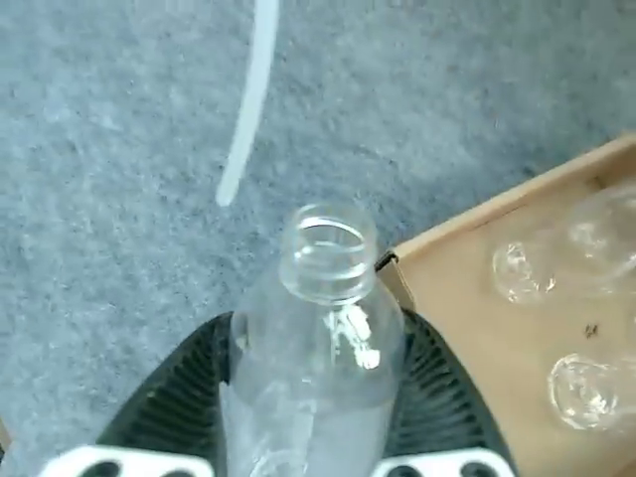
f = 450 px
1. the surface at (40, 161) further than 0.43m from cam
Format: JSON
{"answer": false}
